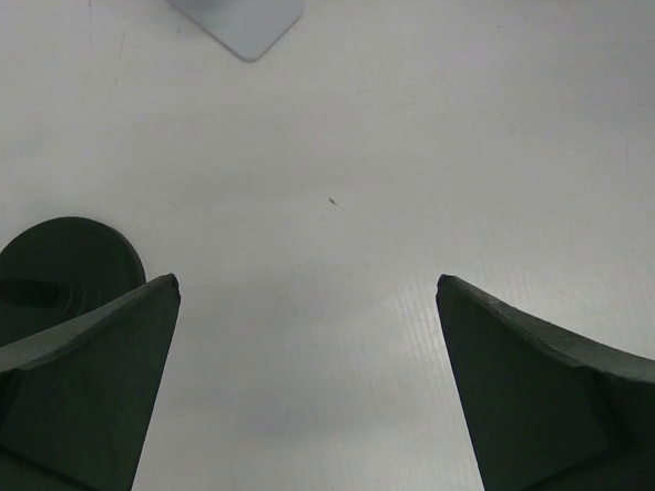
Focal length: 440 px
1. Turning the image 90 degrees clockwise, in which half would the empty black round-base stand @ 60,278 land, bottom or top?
top
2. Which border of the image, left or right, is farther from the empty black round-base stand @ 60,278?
right
